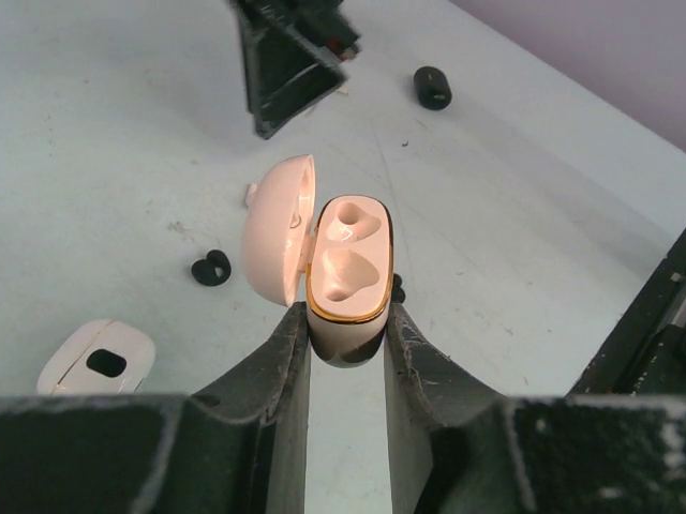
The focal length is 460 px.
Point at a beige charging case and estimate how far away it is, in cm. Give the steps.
Pixel: (342, 254)
Opposite edges: (258, 185), (386, 317)
Apparent span = √((386 - 258)² + (317 - 185)²) = 184 px
Real span ≈ 4.7 cm
Distance from the camera = focal length × real span / apparent span = 460 × 4.7 / 184 = 11.8 cm
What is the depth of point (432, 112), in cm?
51.0
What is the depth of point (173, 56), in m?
0.457
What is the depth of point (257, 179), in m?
0.377
